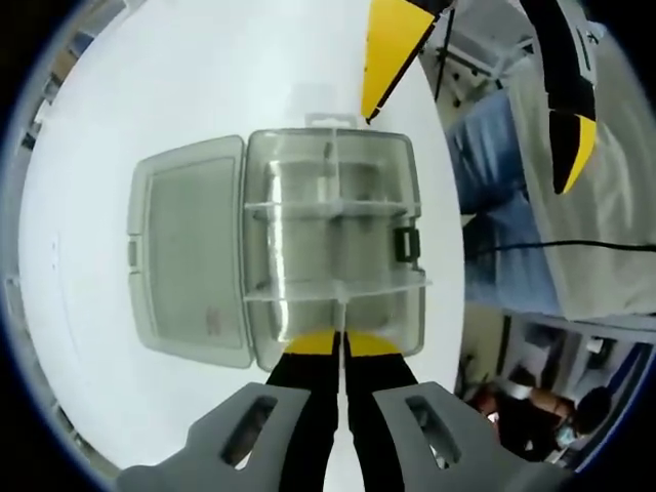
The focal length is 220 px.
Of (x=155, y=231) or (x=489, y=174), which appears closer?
(x=155, y=231)

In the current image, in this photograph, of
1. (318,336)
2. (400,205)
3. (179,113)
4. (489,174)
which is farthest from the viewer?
(489,174)

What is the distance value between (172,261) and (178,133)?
0.130 m

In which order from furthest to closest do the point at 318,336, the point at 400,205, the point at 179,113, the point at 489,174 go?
the point at 489,174 > the point at 179,113 > the point at 400,205 > the point at 318,336

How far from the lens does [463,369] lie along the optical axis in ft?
3.175

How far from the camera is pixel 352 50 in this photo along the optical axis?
0.649 ft

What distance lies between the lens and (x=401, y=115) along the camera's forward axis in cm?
19.9

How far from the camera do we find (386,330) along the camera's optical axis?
17.8 centimetres

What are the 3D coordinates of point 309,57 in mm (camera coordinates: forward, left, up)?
(188, 33, 209)

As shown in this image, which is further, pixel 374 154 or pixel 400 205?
pixel 374 154

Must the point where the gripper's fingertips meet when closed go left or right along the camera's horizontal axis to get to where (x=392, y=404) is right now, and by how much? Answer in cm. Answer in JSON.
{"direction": "right", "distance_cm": 1.9}

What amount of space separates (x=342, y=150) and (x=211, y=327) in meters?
0.173

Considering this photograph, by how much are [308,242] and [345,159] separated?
7.9cm

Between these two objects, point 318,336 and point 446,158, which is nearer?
point 318,336

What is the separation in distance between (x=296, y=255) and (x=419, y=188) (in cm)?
13.0

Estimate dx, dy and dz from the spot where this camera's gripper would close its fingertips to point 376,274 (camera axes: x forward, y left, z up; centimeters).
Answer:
(5.5, -3.6, 2.0)

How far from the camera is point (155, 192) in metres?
0.142

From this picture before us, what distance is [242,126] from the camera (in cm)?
17.2

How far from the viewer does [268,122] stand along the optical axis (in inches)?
6.93

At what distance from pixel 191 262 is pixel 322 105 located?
0.186m

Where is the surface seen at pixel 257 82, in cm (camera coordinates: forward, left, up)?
(17.6, 8.4, 16.4)

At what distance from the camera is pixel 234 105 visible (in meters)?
0.171

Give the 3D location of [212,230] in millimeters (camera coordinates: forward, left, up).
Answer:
(152, 98, 6)

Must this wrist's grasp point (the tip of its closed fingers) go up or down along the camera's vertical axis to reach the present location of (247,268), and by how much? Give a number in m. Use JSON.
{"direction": "up", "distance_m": 0.031}

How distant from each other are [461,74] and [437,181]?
70.38 inches

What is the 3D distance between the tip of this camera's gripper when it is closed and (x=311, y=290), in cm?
3.0

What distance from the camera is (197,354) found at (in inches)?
4.89
